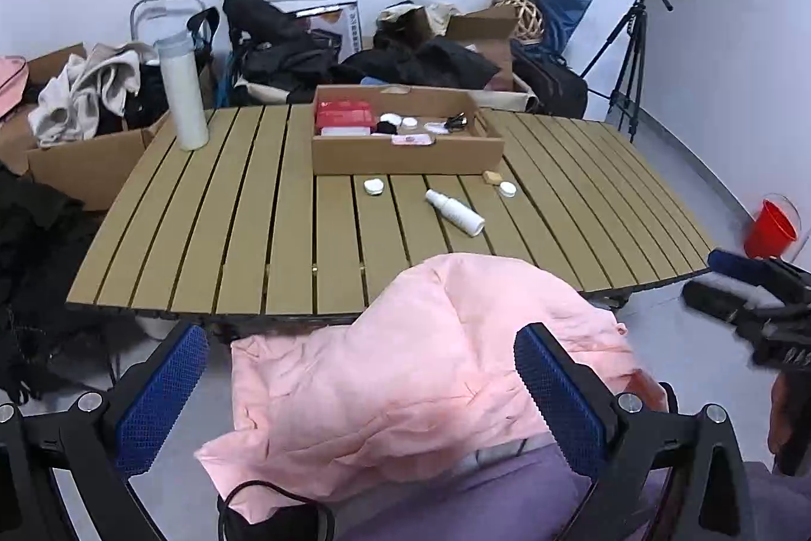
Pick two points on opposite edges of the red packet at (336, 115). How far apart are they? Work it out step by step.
Real span ≈ 9.8 cm
Endpoints: (316, 117), (370, 112)
Span in the image = sqrt((370 - 316)^2 + (117 - 112)^2) = 54 px
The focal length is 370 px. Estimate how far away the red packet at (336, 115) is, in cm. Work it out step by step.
Distance = focal length * real span / span in the image = 370 * 9.8 / 54 = 67.1 cm
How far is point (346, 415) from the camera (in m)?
0.246
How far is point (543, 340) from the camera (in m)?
0.088
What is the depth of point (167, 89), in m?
0.529
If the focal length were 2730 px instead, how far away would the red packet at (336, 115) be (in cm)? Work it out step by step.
Distance = focal length * real span / span in the image = 2730 * 9.8 / 54 = 495.4 cm
